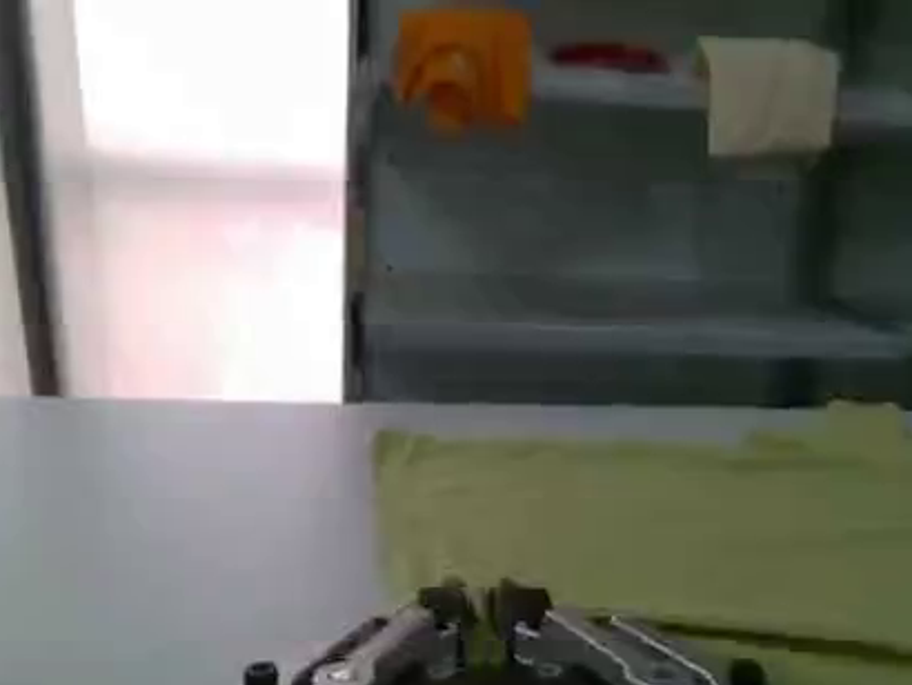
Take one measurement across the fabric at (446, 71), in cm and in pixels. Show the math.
Physical size ~ 18.3 cm
Edge pixels: (394, 71), (530, 71)
Size in pixels = 530 - 394 = 136 px
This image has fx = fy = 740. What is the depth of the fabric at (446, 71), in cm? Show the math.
Depth = focal length * physical size / size in pixels = 740 * 18.3 / 136 = 99.6 cm
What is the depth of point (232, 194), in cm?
153.7
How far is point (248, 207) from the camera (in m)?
1.546
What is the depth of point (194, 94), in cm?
147.2
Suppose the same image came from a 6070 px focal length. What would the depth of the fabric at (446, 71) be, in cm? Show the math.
Depth = focal length * physical size / size in pixels = 6070 * 18.3 / 136 = 816.8 cm
